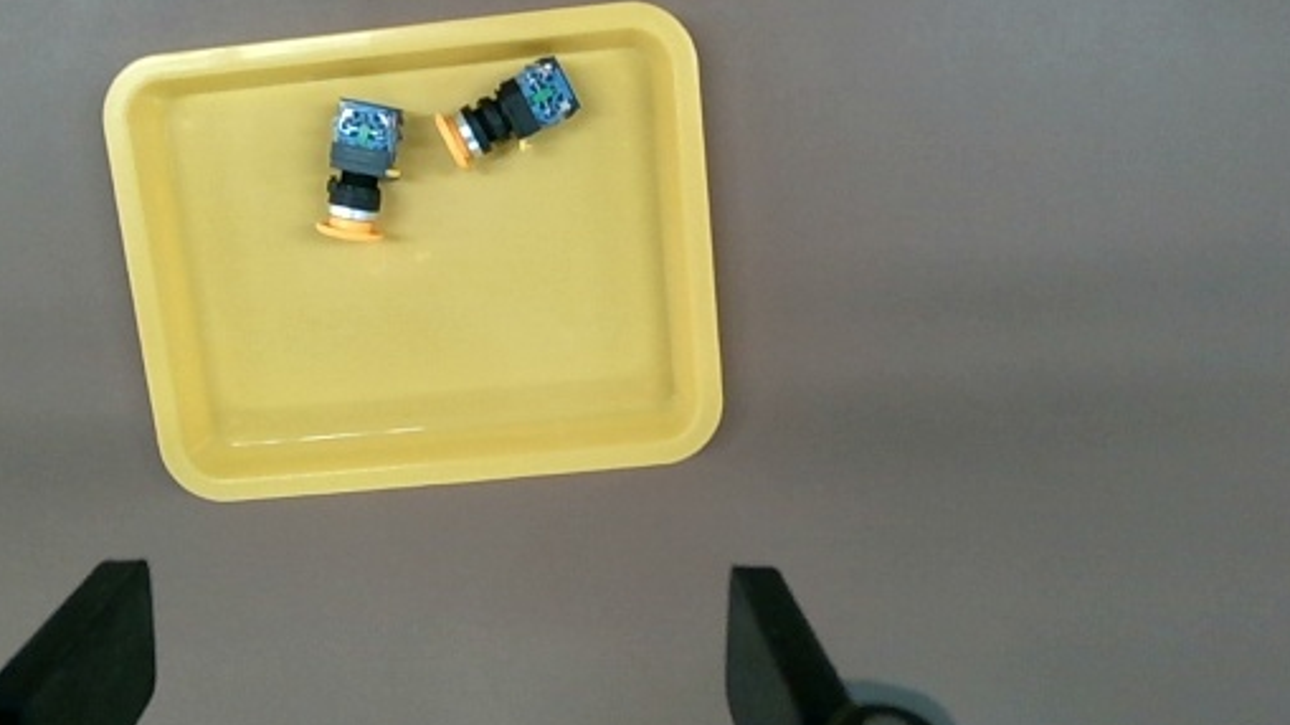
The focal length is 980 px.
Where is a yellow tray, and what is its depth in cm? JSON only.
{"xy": [523, 330], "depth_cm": 59.0}
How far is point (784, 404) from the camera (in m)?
0.59
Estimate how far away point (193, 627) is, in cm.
63.0
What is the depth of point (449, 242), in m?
0.58
